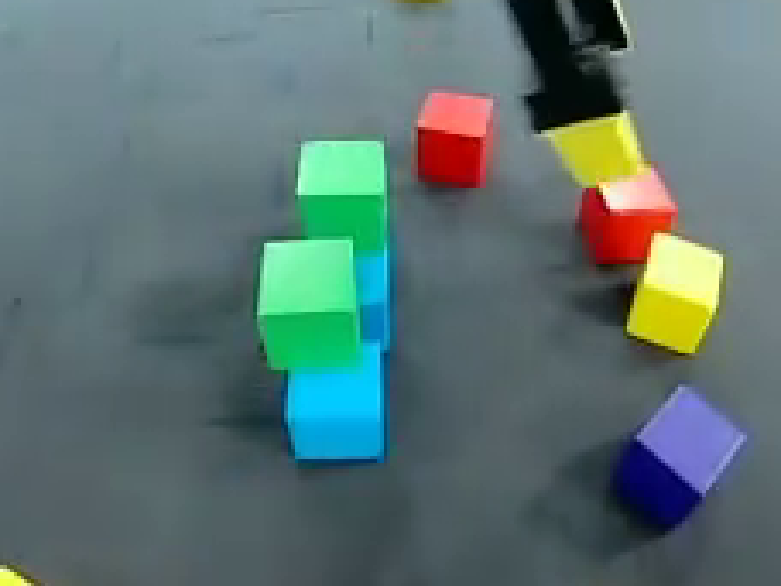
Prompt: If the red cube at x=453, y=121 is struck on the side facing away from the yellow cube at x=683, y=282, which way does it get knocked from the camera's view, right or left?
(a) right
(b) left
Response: (a) right

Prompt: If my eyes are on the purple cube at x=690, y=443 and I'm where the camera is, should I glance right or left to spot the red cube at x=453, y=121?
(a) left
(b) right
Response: (a) left

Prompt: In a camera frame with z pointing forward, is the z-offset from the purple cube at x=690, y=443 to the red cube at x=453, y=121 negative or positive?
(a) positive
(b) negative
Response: (a) positive

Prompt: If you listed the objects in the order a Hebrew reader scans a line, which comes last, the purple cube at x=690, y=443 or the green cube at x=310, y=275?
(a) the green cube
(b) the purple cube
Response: (a) the green cube

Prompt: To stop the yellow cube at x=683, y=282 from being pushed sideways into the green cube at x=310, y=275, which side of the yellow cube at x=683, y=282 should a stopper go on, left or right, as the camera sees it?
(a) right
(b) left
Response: (b) left

